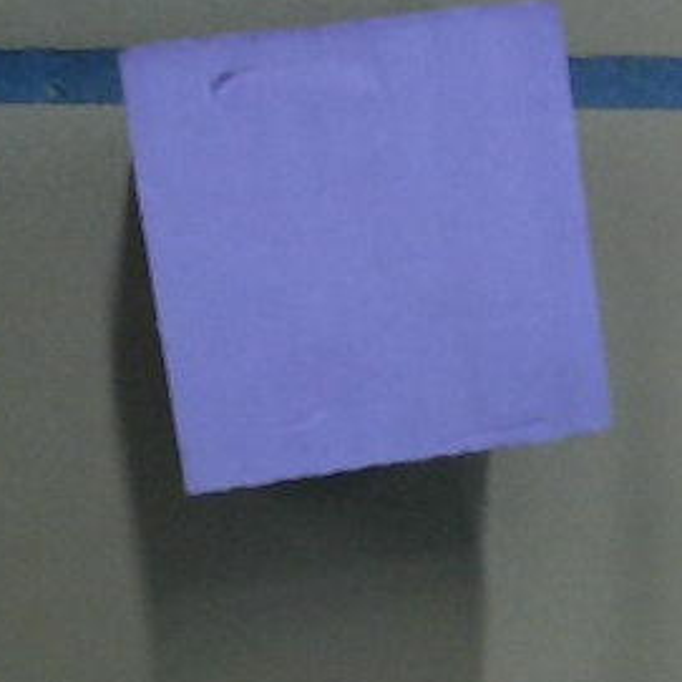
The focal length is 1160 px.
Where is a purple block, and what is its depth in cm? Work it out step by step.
Position in the image: (363, 190)
Opposite edges: (339, 27), (396, 461)
Size in pixels = √((396 - 339)² + (461 - 27)²) = 438 px
True size ≈ 5.9 cm
Distance from the camera = focal length × true size / size in pixels = 1160 × 5.9 / 438 = 15.6 cm
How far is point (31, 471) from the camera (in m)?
0.212
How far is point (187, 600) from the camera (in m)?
0.216
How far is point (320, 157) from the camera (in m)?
0.155
